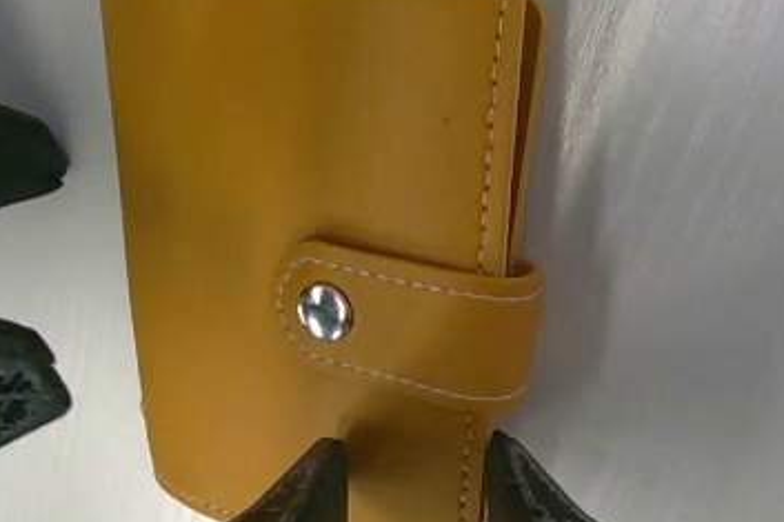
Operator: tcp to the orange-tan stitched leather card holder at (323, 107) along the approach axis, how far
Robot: The orange-tan stitched leather card holder is 3.0 cm ahead.
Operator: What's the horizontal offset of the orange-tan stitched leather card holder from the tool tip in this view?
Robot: Just about 1.4 cm left.
